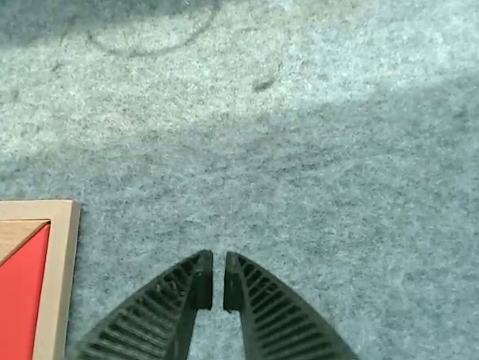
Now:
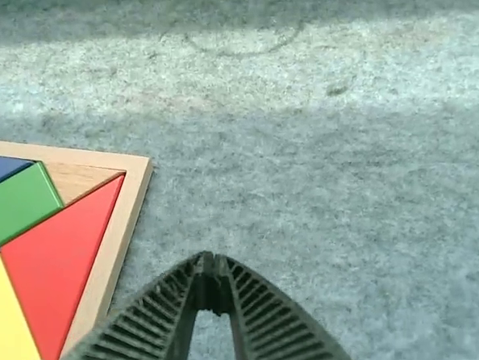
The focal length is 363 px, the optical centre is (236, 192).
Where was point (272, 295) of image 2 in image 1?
on the gripper
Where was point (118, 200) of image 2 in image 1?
[49, 252]
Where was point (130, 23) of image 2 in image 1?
[22, 26]
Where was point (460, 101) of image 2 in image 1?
[392, 79]
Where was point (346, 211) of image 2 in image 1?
[285, 225]
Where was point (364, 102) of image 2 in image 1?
[293, 94]
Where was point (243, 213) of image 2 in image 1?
[182, 243]
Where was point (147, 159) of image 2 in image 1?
[71, 202]
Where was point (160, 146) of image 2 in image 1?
[84, 179]
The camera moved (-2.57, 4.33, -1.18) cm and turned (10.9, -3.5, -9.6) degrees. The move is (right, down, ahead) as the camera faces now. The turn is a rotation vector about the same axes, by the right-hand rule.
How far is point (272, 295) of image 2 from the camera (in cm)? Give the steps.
Match in image 1: it moves with the camera, so can't triangulate
Depth by eye ~ 10.4 cm
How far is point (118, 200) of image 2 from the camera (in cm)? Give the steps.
Match in image 1: (49, 252)
Lens distortion: small
Corrected for the turn = (49, 252) rotated by (-10.9, 3.5, 9.6) degrees = (56, 291)
Parallax in y = 291 - 200 = 91 px
Pixels from centre = 291 - 192 = 99 px
Depth = (focal length * move down - pixels from centre * move ahead) / parallax = (363 * 4.33 - 99 * (-1.18)) / 91 = (1571.79 - (-116.82)) / 91 = 1688.61 / 91 = 18.6 cm
